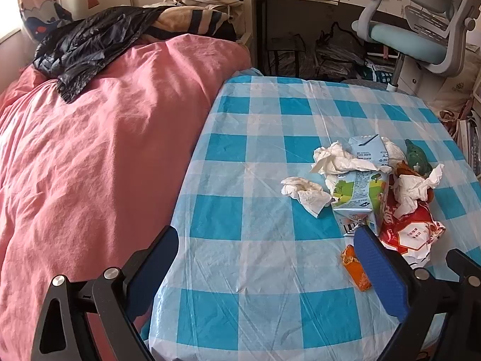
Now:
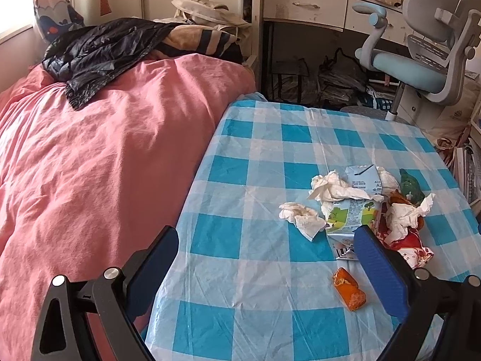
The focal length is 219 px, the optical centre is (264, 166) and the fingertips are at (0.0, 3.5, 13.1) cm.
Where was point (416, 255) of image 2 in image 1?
[428, 229]
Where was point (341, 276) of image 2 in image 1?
[350, 254]
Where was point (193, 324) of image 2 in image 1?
[196, 313]
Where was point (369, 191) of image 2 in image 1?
[375, 162]
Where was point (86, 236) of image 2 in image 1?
[82, 229]
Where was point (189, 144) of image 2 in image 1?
[184, 124]
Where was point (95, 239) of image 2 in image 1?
[91, 231]
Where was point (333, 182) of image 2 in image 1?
[337, 153]
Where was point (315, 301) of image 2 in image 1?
[323, 282]
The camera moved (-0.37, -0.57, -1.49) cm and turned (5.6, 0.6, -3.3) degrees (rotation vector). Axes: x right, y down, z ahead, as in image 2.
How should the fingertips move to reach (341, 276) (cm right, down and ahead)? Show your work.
In image 1: (350, 254)
Lens distortion: too large to triangulate
Depth ≈ 19.5 cm
Right of the camera ≈ 7.9 cm
Down from the camera ≈ 11.4 cm
Offset = (right, down, depth) - fingertips = (7.9, 11.4, 19.5) - (0.0, 3.5, 13.1) = (7.9, 7.9, 6.4) cm
Between the fingers? no
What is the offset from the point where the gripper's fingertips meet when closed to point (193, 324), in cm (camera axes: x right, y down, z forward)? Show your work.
In image 1: (196, 313)
Lens distortion: too large to triangulate
Depth ≈ 15.8 cm
Right of the camera ≈ -6.8 cm
Down from the camera ≈ 14.9 cm
Offset = (right, down, depth) - fingertips = (-6.8, 14.9, 15.8) - (0.0, 3.5, 13.1) = (-6.8, 11.4, 2.7) cm
Between the fingers? no
